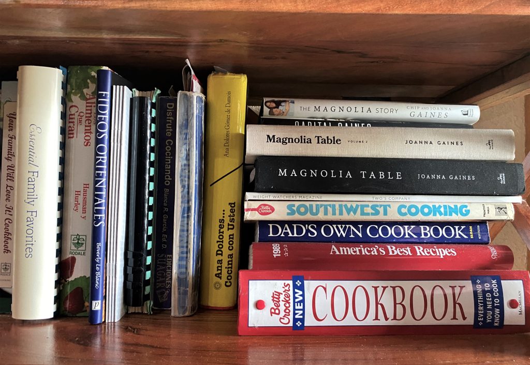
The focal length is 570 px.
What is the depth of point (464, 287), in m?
0.512
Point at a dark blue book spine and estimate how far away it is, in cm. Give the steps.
Pixel: (99, 199)
Endpoints: (94, 322), (105, 69)
Apparent span = √((105 - 94)² + (322 - 69)²) = 253 px
Real span ≈ 22.9 cm
Depth = focal length · real span / apparent span = 570 · 22.9 / 253 = 51.6 cm
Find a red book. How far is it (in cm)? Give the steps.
Pixel: (378, 257)
Endpoints: (248, 255), (511, 257)
Apparent span = √((511 - 248)² + (257 - 255)²) = 263 px
Real span ≈ 24.8 cm
Depth = focal length · real span / apparent span = 570 · 24.8 / 263 = 53.7 cm
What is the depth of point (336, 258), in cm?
53.8
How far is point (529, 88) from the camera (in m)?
0.558
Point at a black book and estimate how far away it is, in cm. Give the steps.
Pixel: (388, 175)
Endpoints: (256, 173), (524, 179)
Apparent span = √((524 - 256)² + (179 - 173)²) = 268 px
Real span ≈ 25.3 cm
Depth = focal length · real span / apparent span = 570 · 25.3 / 268 = 53.8 cm
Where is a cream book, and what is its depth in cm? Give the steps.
Pixel: (378, 142)
Endpoints: (247, 140), (514, 146)
Apparent span = √((514 - 247)² + (146 - 140)²) = 267 px
Real span ≈ 25.7 cm
Depth = focal length · real span / apparent span = 570 · 25.7 / 267 = 54.9 cm
